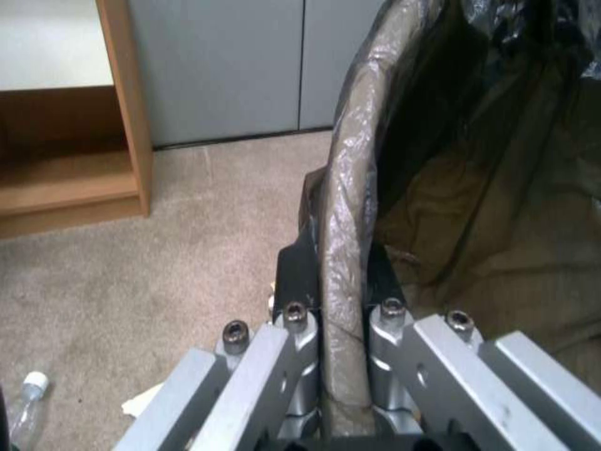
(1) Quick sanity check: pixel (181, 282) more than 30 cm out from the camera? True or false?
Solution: True
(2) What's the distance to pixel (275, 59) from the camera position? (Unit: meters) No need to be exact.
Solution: Around 1.07 m
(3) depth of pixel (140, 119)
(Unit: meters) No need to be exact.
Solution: Around 0.88 m
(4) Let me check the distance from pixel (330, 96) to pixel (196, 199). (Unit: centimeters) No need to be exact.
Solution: Around 61 cm
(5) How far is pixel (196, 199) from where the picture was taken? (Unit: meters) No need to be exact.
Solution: Around 0.92 m
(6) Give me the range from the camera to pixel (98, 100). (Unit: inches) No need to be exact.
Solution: Around 38 in
